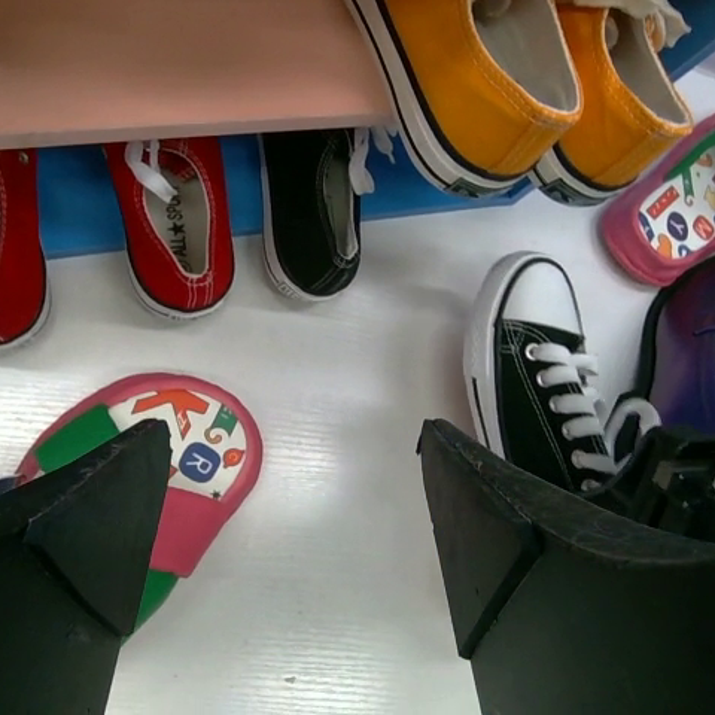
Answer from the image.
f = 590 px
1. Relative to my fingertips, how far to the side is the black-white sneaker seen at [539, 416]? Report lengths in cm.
Right: 13.4cm.
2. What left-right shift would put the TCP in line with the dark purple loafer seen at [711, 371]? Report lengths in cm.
Right: 28.9cm.
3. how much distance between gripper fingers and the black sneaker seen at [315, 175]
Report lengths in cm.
24.8cm.
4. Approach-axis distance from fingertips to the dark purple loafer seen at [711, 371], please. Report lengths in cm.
17.4cm.
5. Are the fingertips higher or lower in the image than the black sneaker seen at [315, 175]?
Lower.
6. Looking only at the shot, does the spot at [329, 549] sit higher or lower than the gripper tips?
Lower.
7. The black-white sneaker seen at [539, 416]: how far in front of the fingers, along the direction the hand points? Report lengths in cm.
10.5cm.
